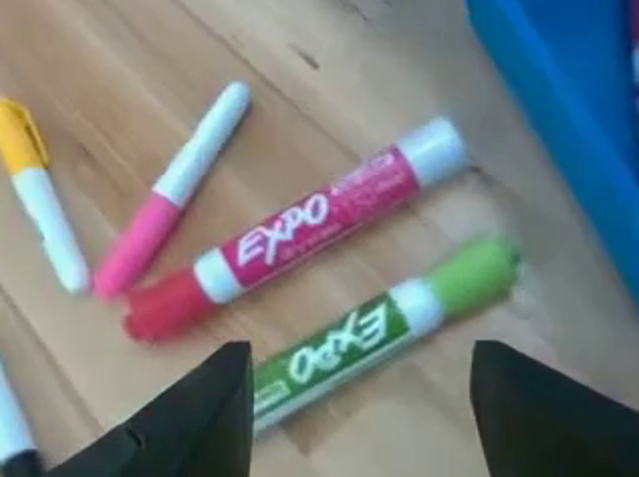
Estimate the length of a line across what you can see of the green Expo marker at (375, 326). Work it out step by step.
Physical span ≈ 1.6 cm
Edge pixels: (363, 304), (391, 353)
Apparent span = √((391 - 363)² + (353 - 304)²) = 56 px
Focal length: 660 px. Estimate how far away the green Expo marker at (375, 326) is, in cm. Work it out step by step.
Distance from the camera = focal length · physical span / apparent span = 660 · 1.6 / 56 = 18.9 cm
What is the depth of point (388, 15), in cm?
24.1
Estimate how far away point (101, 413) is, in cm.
21.1
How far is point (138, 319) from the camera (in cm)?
20.6
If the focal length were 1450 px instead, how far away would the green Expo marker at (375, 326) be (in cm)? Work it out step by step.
Distance from the camera = focal length · physical span / apparent span = 1450 · 1.6 / 56 = 41.4 cm
